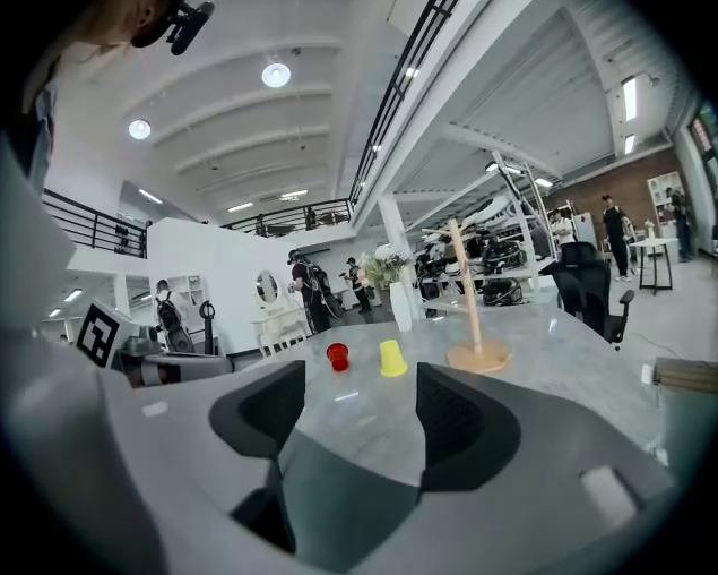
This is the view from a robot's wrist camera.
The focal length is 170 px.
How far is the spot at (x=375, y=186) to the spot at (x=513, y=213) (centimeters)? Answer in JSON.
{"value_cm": 246}
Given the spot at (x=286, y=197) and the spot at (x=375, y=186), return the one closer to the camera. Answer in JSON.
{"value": "spot at (x=375, y=186)"}
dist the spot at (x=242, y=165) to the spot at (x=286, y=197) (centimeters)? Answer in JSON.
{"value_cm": 261}
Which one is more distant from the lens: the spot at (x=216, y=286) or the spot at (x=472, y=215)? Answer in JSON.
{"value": "spot at (x=216, y=286)"}
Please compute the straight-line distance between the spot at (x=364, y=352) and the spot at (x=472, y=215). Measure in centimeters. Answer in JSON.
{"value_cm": 163}
